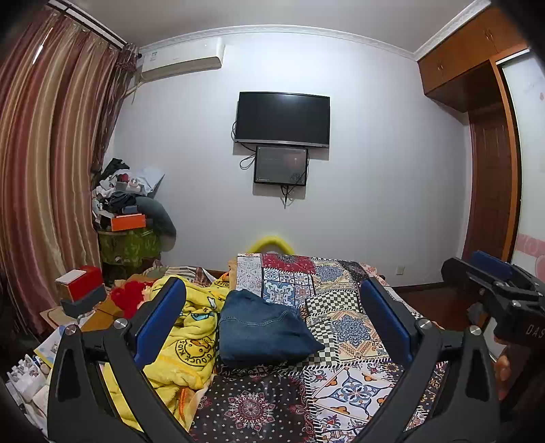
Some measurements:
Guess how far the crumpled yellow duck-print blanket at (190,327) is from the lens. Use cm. 48.8 cm
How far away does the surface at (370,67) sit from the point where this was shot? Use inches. 54.7 in
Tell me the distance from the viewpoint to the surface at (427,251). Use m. 1.675 m
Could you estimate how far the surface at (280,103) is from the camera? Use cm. 141.5 cm
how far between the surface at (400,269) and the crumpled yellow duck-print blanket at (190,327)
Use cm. 190.2 cm
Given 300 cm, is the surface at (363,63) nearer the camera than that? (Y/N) Y
